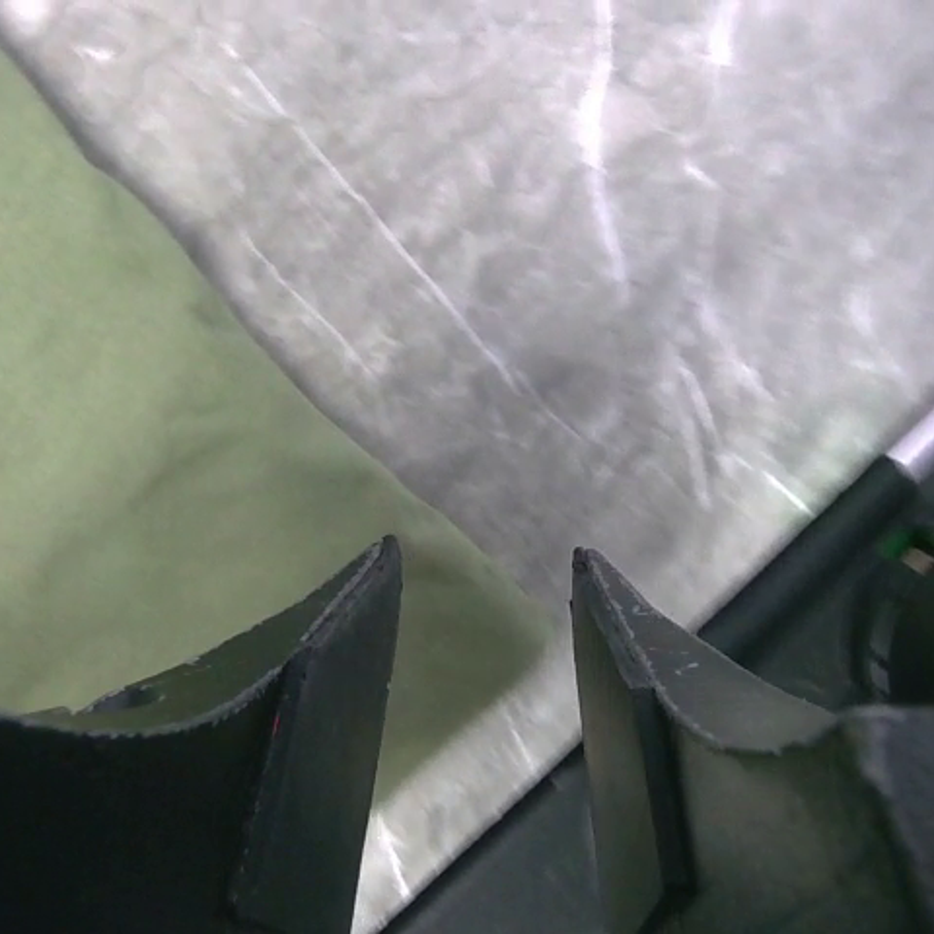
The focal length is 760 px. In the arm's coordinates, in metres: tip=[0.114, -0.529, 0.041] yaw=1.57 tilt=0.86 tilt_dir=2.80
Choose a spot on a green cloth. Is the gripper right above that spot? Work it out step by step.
Green cloth: at (121, 487)
Going straight down, the gripper lands at: (453, 543)
Gap right in the image ≈ -0.066 m
Gap up in the image ≈ 0.014 m
Image right, in the arm's axes = (cos(yaw), sin(yaw)) = (cos(1.57), sin(1.57)) = (0.001, 1.000)
Image up, in the arm's axes = (-sin(yaw), cos(yaw)) = (-1.000, 0.001)
Move = gap right × image right + gap up × image up = -0.066 × (0.001, 1.000) + 0.014 × (-1.000, 0.001) = (-0.014, -0.066) m
Goal = tip + move = (0.114, -0.529) + (-0.014, -0.066) = (0.100, -0.595) m
Distance to move = √((-0.014)² + (-0.066)²) = 0.067 m
Lined up (within 0.02 m)? 0.067 ≥ 0.02, so no
